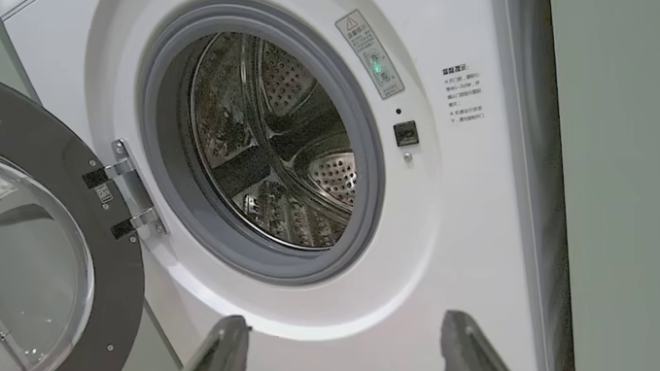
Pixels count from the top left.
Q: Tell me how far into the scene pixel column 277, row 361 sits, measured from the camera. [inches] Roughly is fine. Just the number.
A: 27
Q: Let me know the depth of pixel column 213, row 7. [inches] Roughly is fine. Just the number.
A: 20
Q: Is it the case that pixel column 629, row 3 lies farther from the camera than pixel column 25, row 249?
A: No.
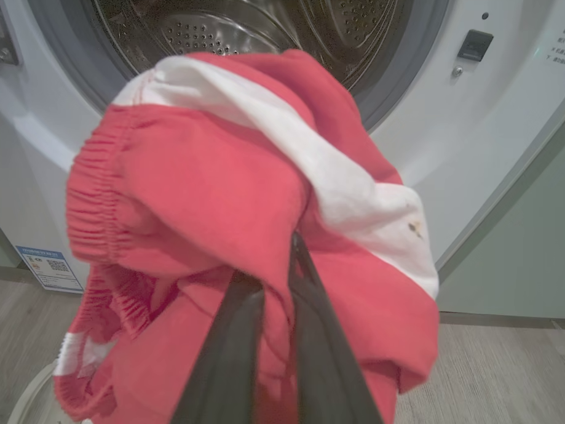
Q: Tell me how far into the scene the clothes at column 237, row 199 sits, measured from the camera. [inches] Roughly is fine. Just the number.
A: 4
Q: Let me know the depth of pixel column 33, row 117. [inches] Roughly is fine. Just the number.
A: 12
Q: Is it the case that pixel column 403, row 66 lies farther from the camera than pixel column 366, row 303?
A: Yes.
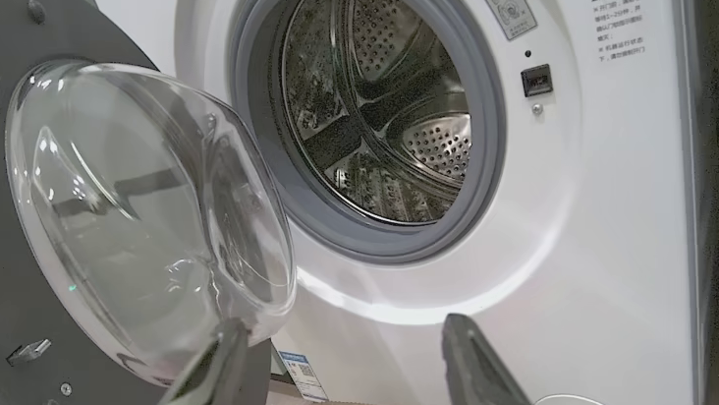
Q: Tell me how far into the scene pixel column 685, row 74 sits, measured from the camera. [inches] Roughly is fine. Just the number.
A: 13
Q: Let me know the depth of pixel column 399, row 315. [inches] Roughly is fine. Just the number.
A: 24
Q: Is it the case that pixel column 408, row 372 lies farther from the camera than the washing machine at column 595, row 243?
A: Yes.
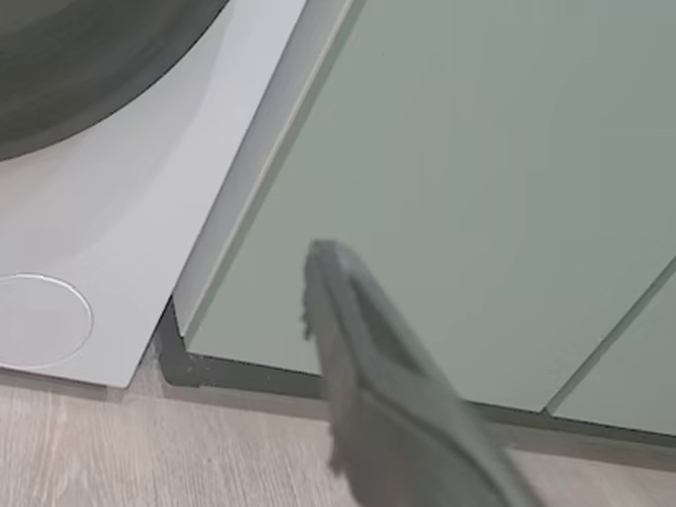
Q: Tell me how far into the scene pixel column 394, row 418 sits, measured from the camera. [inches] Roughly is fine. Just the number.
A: 3
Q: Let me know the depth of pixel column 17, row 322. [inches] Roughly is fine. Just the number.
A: 26
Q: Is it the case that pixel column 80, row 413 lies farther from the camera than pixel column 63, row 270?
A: Yes.
